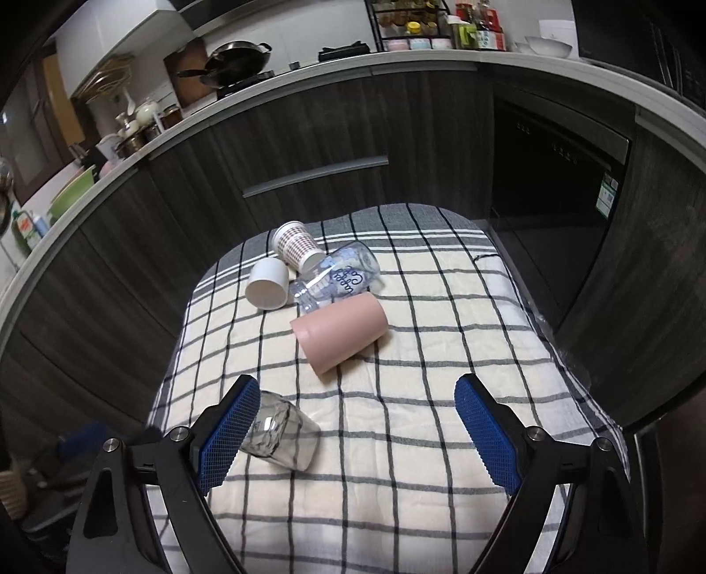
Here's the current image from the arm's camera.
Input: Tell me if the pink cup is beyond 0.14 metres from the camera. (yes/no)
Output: Yes.
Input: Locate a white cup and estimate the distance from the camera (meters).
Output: (267, 289), 0.402 metres
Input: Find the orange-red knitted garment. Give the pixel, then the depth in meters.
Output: Not in this picture.
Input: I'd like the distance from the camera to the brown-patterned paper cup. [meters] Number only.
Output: 0.438
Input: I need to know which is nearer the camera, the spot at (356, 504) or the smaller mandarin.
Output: Not in the image.
